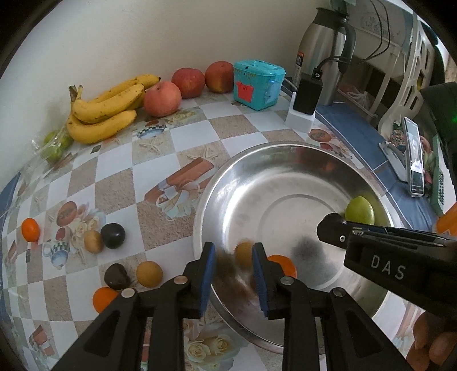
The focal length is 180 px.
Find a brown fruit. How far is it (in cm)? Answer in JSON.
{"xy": [243, 254], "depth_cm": 16.7}
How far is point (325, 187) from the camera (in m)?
0.214
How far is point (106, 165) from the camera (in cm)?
22.0
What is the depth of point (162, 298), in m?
0.063
